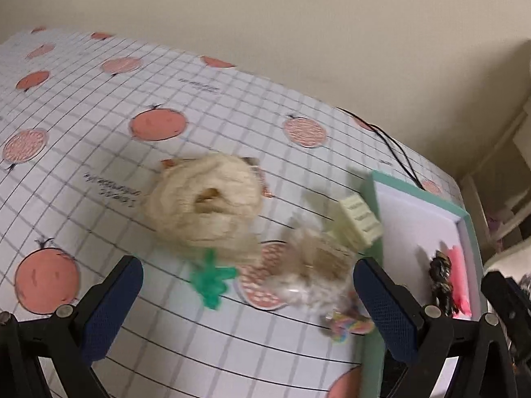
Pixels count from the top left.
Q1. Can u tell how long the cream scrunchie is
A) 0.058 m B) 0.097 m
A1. B

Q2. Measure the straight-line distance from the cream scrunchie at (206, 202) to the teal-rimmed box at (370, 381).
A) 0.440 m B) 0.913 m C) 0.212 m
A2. C

